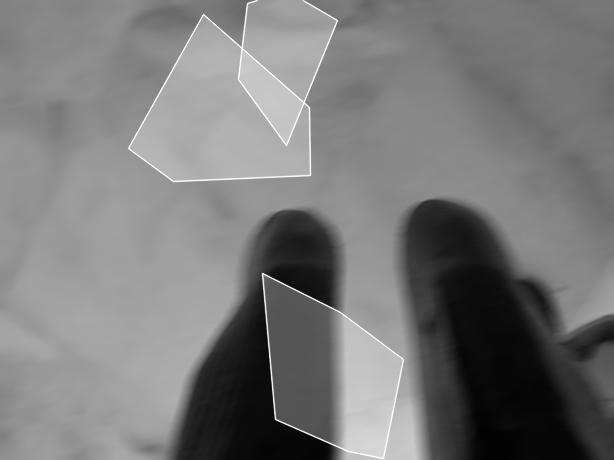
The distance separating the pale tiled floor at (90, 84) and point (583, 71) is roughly 23.2 inches.
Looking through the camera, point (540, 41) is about 23.2 inches away.
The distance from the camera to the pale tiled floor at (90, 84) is 28.8 inches.
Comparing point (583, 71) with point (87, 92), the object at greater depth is point (87, 92).
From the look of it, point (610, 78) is 22.7 inches from the camera.
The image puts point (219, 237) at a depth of 27.0 inches.
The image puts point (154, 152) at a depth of 27.7 inches.
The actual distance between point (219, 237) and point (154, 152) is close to 5.3 inches.
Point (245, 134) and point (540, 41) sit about 13.5 inches from each other.
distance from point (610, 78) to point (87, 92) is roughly 24.3 inches
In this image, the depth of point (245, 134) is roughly 26.4 inches.
